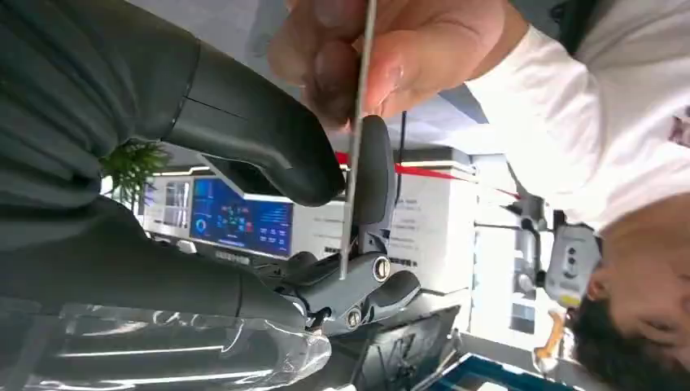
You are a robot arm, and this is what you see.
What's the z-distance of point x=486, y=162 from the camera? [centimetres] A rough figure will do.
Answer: 588 centimetres
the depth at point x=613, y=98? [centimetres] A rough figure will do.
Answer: 50 centimetres
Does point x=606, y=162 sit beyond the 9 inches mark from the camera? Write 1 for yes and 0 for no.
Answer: 1
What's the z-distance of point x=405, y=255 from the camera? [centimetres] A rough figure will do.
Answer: 556 centimetres
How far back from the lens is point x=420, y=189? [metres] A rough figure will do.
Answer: 5.50 metres
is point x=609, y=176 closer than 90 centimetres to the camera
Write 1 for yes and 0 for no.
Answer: 1
